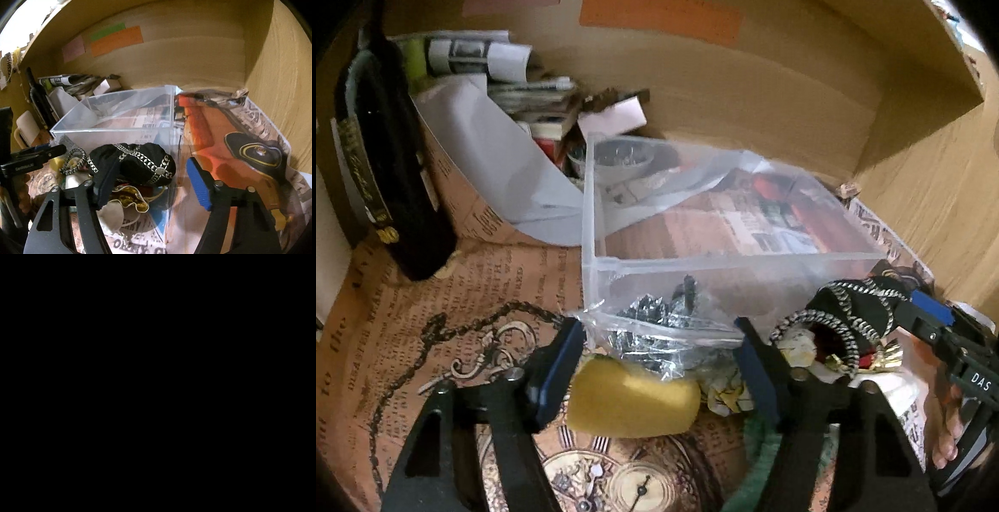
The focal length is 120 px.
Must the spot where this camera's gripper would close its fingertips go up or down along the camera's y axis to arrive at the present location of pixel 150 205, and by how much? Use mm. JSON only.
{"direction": "down", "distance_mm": 64}

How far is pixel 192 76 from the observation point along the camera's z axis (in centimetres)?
33.5

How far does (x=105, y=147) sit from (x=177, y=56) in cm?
31.9

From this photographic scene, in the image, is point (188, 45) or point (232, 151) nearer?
point (232, 151)

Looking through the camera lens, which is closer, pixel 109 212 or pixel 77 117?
pixel 109 212

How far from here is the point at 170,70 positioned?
342 mm

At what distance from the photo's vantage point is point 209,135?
226mm

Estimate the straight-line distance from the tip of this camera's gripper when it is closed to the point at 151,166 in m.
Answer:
0.011

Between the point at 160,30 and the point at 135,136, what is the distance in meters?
0.318

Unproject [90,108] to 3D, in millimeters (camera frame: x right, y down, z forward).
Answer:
(-191, -63, 333)

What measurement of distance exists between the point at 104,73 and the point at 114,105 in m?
0.165

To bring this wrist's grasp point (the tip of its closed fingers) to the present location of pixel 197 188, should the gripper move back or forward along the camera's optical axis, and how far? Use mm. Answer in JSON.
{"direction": "back", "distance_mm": 47}

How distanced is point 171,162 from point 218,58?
1.102ft

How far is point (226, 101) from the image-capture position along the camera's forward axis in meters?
0.337

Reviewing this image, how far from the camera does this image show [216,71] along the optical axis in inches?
11.85

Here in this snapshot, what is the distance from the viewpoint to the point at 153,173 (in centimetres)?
11.8

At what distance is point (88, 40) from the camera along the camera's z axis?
0.312 m

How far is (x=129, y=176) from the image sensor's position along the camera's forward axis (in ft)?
0.416

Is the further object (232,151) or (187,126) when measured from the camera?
(187,126)

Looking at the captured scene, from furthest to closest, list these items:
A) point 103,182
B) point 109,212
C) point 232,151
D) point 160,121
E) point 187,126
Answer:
point 160,121 > point 187,126 > point 232,151 > point 109,212 > point 103,182

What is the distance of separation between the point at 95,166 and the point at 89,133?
7.1cm

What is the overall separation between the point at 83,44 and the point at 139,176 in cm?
49.9

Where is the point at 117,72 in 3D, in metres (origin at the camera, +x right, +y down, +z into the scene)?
(-0.127, -0.206, 0.384)

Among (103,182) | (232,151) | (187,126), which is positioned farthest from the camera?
(187,126)

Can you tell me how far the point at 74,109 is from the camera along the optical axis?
10.64 inches

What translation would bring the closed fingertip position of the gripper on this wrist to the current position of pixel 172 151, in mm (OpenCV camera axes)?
(33, 2, 83)

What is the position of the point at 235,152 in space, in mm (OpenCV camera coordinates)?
(149, 40, 178)
